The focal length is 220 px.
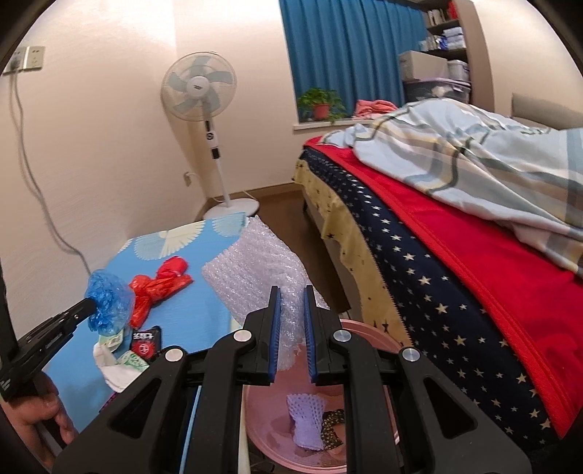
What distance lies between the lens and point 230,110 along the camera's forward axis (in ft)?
4.35

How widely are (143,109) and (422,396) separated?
1227 mm

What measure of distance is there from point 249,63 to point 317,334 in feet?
5.51

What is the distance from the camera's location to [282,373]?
35.2 centimetres

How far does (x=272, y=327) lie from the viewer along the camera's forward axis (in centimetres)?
8.6

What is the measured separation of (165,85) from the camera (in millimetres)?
893

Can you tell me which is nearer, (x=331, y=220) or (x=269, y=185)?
(x=331, y=220)

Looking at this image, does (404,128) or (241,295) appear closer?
(241,295)

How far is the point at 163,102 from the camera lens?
3.149 ft

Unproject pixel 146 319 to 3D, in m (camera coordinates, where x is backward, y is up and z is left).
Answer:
(-0.348, -0.155, 0.280)

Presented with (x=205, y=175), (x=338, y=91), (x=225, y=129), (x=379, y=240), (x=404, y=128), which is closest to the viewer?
(x=379, y=240)

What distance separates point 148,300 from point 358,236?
427mm

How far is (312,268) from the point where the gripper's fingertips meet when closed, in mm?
833

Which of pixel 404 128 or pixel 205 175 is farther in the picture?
pixel 205 175

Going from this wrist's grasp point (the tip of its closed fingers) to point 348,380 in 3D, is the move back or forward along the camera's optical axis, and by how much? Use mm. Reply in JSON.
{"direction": "back", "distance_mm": 70}

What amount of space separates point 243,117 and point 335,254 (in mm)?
1227

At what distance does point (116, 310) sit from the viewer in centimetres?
18.7

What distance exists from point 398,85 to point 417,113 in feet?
6.59

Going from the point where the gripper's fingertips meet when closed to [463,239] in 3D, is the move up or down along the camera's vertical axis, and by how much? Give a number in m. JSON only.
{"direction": "up", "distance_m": 0.036}

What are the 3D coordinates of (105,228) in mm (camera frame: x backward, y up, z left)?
(-539, 35, 600)

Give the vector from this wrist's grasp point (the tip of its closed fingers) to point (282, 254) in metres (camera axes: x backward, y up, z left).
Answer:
(-0.004, 0.028, 0.006)

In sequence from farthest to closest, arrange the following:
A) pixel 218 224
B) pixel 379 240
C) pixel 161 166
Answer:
pixel 161 166
pixel 218 224
pixel 379 240

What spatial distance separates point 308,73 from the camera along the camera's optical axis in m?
1.75

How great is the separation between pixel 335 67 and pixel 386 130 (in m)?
1.89

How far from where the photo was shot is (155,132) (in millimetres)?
896

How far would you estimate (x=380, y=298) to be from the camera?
340 mm

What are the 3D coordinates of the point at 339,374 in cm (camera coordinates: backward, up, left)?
(-6.4, -4.5, -1.6)
